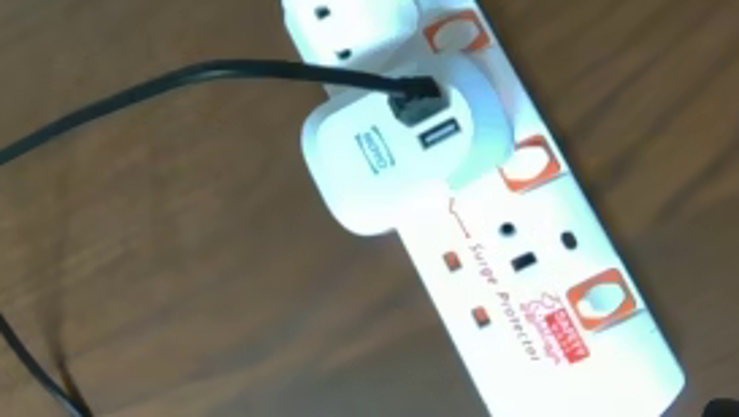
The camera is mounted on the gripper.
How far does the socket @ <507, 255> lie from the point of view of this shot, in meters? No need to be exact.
0.33
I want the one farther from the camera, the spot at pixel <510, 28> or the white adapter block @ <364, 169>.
spot at pixel <510, 28>
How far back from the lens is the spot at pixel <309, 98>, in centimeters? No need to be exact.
37
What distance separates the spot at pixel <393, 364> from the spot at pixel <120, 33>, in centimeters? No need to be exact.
19
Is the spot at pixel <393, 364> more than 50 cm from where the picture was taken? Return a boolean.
False
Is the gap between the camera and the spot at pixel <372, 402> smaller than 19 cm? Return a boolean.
False
